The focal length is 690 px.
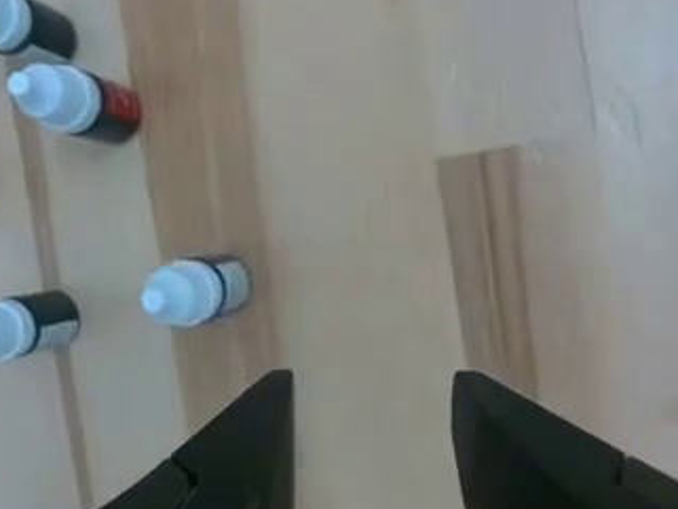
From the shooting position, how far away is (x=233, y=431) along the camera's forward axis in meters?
0.08

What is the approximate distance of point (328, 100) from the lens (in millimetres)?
205

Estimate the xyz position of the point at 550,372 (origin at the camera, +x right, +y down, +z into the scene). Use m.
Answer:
(0.060, 0.034, 0.196)

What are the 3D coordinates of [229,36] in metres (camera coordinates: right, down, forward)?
(-0.034, -0.066, 0.210)

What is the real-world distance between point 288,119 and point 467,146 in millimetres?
54

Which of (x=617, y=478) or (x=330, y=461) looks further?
(x=330, y=461)

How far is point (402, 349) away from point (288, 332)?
3.5cm

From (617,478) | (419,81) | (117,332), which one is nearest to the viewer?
(617,478)

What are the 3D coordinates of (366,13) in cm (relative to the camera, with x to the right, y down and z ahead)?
(0.8, -7.0, 20.2)

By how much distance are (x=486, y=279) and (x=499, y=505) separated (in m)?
0.12

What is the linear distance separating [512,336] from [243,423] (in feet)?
0.42

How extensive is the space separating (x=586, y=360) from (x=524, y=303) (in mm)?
23

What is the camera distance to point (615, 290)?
0.629 feet

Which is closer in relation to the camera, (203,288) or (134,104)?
(203,288)

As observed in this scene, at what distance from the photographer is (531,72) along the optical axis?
0.19 metres

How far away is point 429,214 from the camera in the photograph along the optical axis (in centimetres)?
20.1

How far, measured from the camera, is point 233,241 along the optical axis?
0.21 meters

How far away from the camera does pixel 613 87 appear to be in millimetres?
190

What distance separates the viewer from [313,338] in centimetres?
20.9

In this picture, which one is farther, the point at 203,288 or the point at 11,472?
the point at 11,472

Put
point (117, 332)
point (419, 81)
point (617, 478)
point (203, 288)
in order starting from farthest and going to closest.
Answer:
point (117, 332) → point (419, 81) → point (203, 288) → point (617, 478)

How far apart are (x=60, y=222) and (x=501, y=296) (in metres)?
0.14

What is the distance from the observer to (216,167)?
21.2cm
